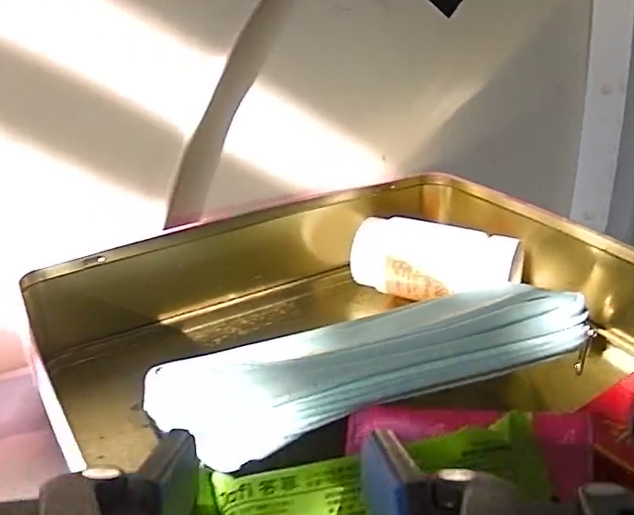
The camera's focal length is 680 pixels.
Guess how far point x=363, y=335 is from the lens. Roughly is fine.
Close to 30 cm.

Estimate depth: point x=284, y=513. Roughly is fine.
That's 21 cm.

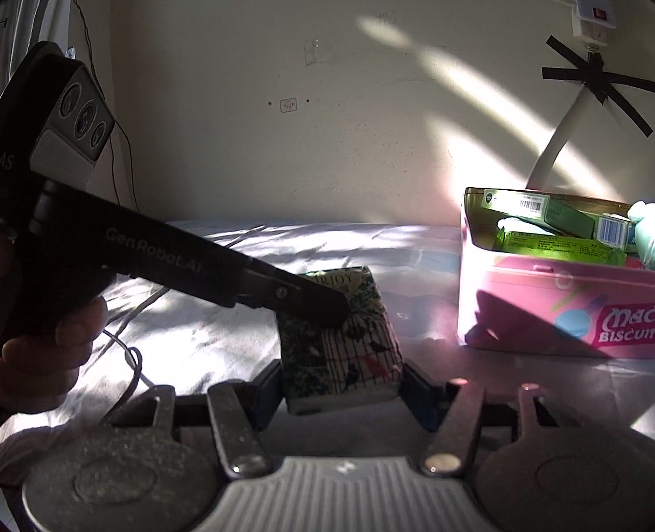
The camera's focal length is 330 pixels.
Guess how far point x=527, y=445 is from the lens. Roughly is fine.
Close to 5 cm.

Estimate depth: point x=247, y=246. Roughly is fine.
That's 48 cm.

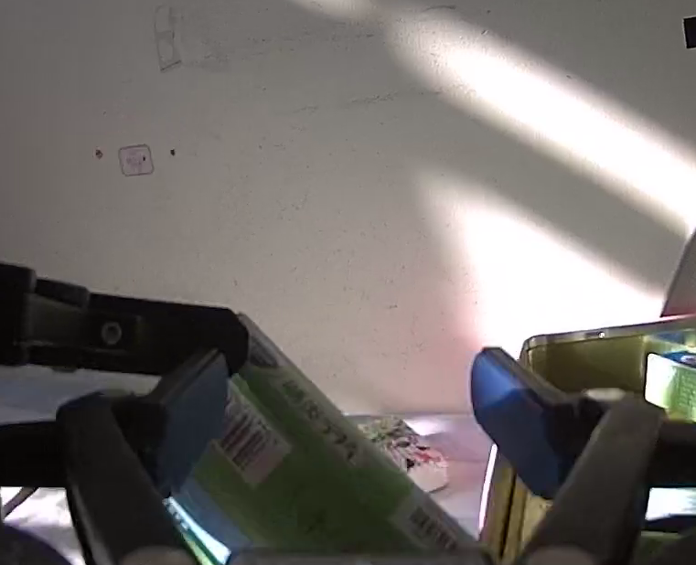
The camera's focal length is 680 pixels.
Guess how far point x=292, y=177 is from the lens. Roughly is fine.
Close to 48 cm.

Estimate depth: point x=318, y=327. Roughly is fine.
That's 51 cm.

